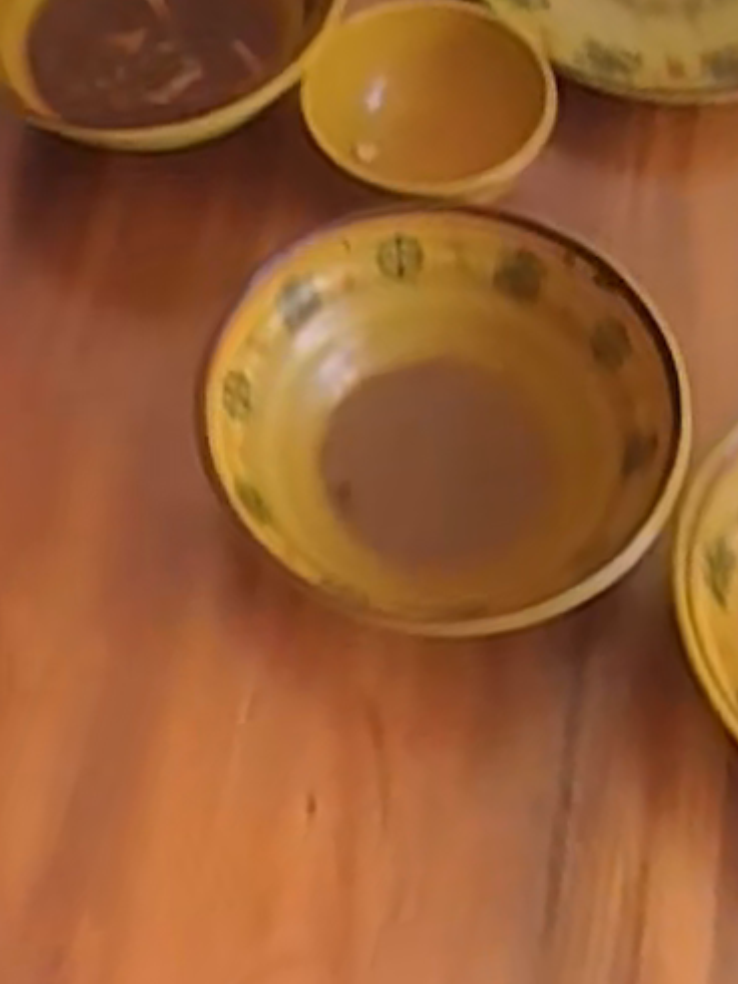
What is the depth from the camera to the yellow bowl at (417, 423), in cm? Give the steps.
Edges: (199, 423), (692, 423)
Real span across the line of sight ~ 20.0 cm
Span in the image = 692 - 199 = 493 px
Focal length ~ 1490 px
Depth = focal length * real span / span in the image = 1490 * 20.0 / 493 = 60.4 cm
